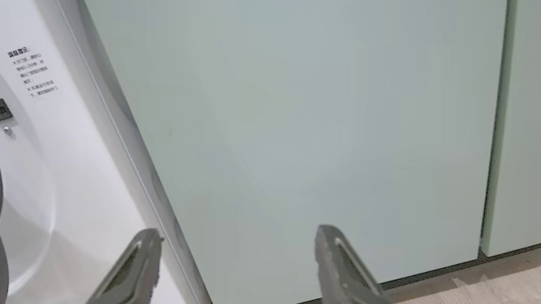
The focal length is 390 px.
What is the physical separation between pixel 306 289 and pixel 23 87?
0.463 m

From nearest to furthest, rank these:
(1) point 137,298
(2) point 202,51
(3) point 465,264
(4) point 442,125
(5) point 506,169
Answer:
1. (1) point 137,298
2. (2) point 202,51
3. (4) point 442,125
4. (5) point 506,169
5. (3) point 465,264

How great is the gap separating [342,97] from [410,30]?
9.6cm

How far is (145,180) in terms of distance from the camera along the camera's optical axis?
0.458m

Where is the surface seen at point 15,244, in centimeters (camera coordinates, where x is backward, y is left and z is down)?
(-47.1, 34.1, 12.3)

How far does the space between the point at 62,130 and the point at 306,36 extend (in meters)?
0.275

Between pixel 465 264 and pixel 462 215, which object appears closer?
pixel 462 215

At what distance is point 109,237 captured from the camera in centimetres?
46.6

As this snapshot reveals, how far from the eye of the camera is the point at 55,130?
1.276ft

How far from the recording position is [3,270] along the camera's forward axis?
33.6 cm

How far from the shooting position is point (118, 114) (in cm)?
42.0

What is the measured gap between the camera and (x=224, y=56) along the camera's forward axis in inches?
15.56

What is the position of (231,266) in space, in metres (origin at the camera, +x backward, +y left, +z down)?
(-0.528, 0.055, 0.163)

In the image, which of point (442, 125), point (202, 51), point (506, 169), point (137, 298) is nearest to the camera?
point (137, 298)

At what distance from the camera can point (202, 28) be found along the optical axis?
0.379 meters

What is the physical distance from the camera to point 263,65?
40.7 centimetres

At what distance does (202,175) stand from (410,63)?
26.6cm

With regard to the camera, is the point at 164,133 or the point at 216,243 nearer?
the point at 164,133

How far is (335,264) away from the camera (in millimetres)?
89

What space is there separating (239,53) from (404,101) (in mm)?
201

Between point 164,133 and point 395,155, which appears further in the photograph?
point 395,155

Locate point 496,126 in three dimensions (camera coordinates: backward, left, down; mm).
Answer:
(-508, -284, -30)

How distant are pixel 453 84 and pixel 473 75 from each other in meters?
0.025
